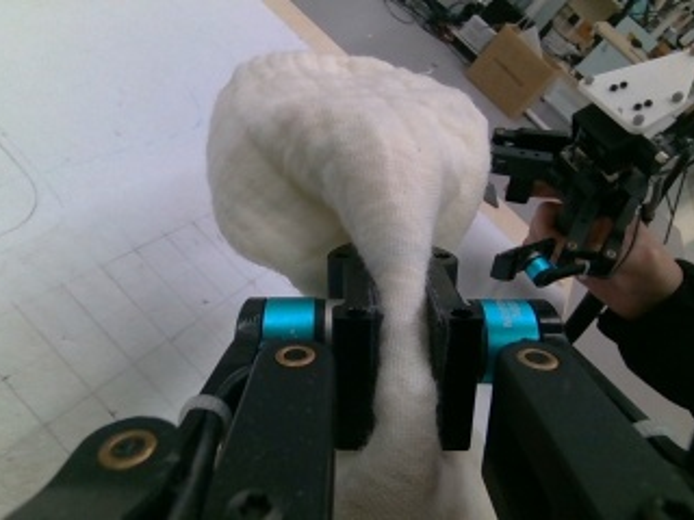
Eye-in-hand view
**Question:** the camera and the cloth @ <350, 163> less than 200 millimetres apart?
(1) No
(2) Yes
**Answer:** (2) Yes

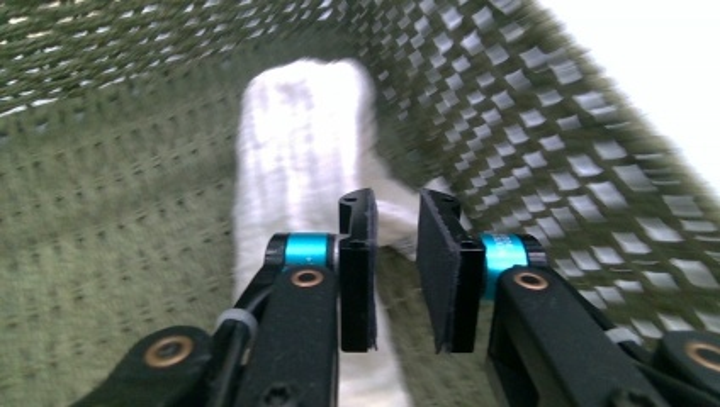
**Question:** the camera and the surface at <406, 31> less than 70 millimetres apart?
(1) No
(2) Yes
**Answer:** (1) No

